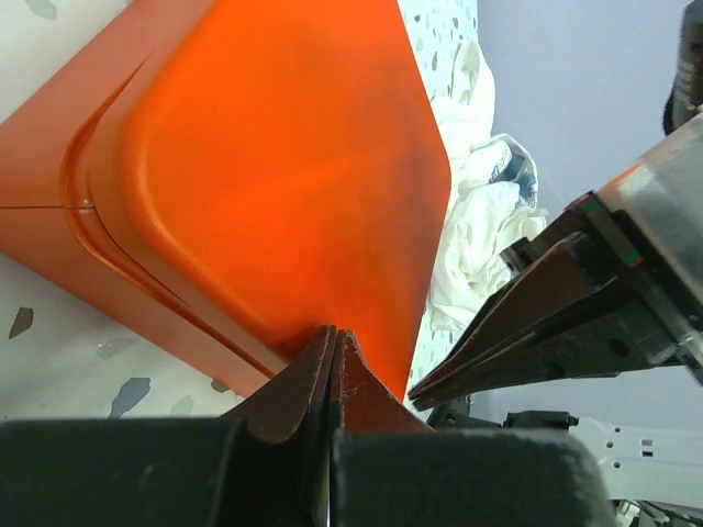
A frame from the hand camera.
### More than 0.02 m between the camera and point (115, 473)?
yes

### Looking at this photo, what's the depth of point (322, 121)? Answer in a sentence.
The depth of point (322, 121) is 0.152 m.

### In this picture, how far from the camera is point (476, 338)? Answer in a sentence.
From the lens, point (476, 338) is about 0.200 m away.

